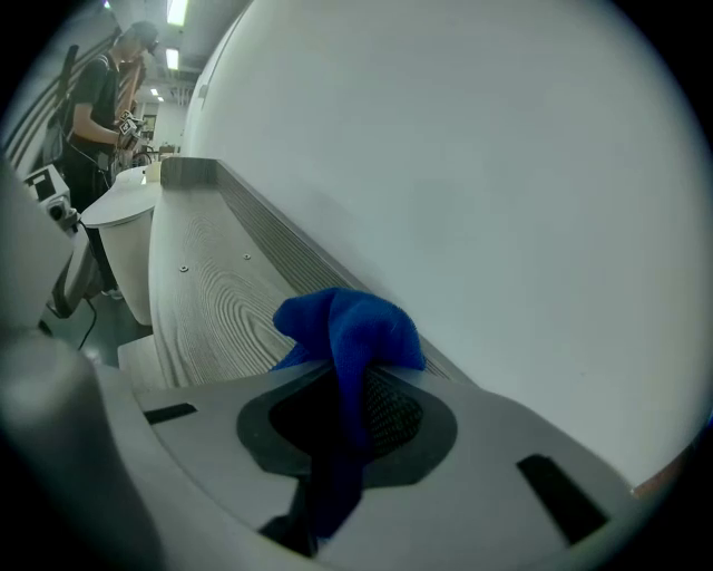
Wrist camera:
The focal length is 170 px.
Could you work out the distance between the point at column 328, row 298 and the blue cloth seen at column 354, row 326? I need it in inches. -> 1.1 in.
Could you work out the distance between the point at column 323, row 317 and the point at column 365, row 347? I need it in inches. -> 1.4 in.
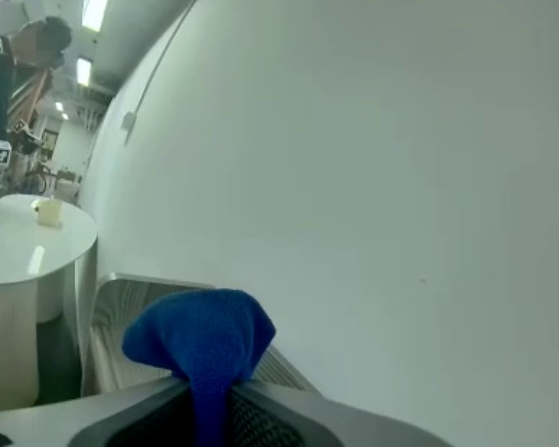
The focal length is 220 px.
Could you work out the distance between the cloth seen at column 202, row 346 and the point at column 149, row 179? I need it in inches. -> 22.3 in.
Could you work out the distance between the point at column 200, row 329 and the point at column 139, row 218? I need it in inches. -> 21.1 in.
